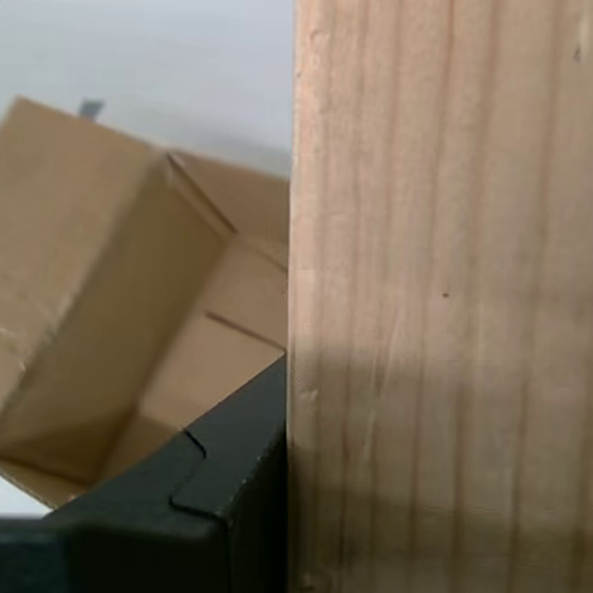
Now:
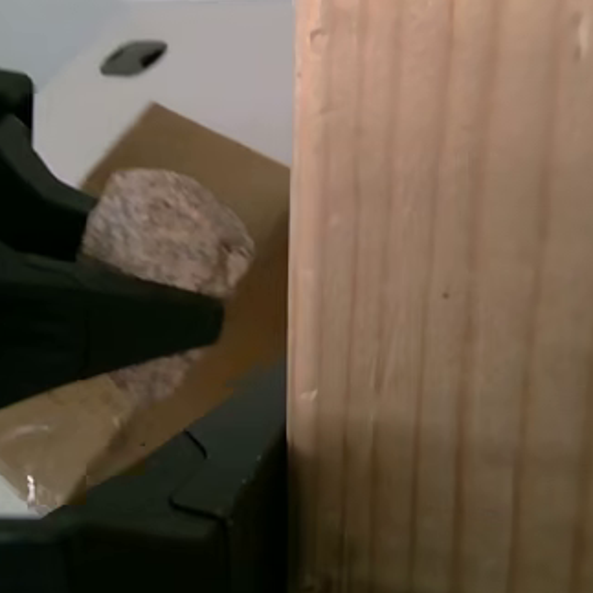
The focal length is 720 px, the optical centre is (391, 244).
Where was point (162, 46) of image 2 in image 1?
out of view
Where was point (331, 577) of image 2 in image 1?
moved
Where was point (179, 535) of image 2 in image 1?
on the gripper
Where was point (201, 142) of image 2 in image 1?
[65, 131]
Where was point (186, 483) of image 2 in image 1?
on the gripper
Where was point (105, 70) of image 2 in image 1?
out of view
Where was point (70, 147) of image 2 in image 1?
out of view
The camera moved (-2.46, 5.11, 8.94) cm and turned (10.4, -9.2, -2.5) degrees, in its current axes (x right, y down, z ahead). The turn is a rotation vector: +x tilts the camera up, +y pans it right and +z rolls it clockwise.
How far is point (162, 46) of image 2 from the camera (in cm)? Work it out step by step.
Same point in image 1: out of view, so can't triangulate
Depth by eye ≈ 71.7 cm
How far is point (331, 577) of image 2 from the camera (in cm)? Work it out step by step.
Same point in image 1: it moved, so can't triangulate
Depth by eye ≈ 7.2 cm
